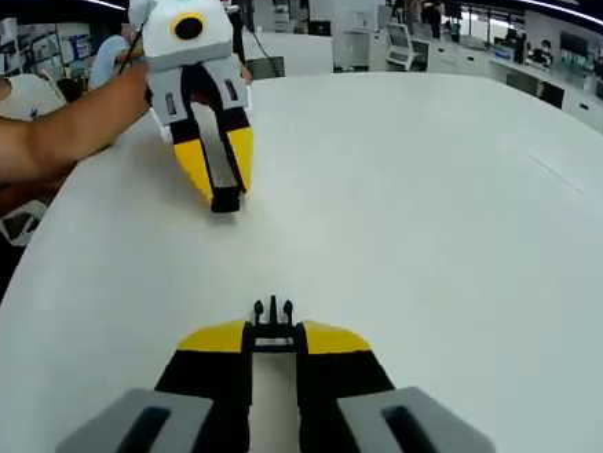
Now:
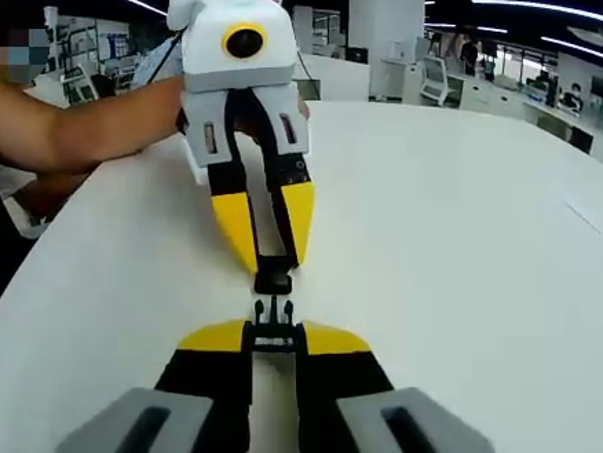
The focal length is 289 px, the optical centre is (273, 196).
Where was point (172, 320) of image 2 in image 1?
[155, 283]
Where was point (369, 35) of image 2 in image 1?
[330, 7]
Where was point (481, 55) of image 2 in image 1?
[445, 17]
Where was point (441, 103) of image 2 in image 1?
[408, 68]
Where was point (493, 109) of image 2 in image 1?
[460, 69]
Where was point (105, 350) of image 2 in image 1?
[102, 318]
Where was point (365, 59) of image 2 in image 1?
[328, 32]
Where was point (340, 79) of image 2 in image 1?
[303, 53]
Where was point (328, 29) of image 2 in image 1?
[289, 5]
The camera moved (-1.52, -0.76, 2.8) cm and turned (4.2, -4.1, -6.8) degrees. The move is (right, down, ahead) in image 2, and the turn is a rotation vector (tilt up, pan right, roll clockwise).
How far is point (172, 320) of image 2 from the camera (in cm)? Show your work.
Same point in image 1: (155, 283)
Lens distortion: too large to triangulate
Depth ≈ 13.5 cm
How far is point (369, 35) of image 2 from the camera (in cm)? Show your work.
Same point in image 1: (330, 7)
Lens distortion: too large to triangulate
Depth ≈ 405.0 cm
